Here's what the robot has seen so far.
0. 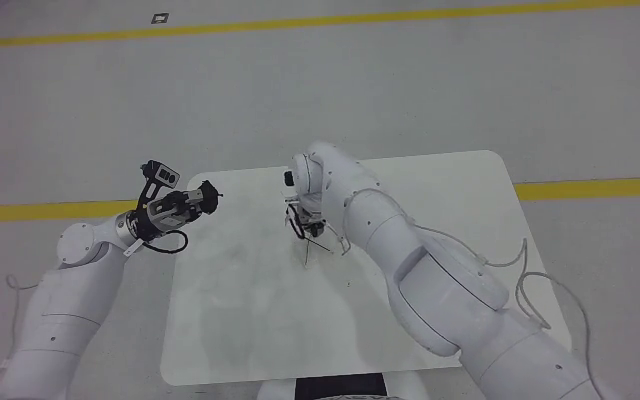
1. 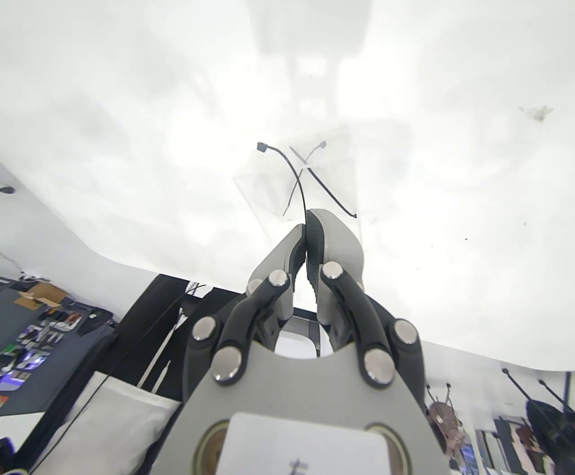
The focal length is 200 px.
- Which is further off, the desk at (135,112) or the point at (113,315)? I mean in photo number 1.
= point at (113,315)
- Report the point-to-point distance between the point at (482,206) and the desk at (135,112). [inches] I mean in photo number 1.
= 12.4
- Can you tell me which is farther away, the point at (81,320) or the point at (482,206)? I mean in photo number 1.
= point at (81,320)
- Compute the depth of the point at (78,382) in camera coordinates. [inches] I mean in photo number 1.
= 21.5
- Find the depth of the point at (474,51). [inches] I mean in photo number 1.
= 4.4
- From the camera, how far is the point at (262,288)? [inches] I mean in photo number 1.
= 3.0
